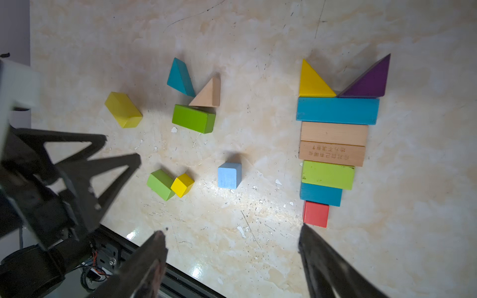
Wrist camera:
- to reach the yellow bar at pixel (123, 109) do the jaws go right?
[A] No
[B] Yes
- A
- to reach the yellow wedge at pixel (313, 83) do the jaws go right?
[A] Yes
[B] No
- A
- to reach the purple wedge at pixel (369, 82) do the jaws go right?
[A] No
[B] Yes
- B
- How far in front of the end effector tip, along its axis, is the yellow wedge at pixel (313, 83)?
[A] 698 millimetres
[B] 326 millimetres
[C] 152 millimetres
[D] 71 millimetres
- C
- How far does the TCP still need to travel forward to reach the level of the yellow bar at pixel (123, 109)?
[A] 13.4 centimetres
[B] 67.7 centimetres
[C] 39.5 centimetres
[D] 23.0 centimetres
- D
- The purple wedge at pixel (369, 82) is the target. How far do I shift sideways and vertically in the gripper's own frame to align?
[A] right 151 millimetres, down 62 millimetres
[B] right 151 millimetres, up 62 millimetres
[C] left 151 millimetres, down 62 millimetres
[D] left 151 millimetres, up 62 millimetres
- B
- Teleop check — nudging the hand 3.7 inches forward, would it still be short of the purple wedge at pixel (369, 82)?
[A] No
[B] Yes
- B
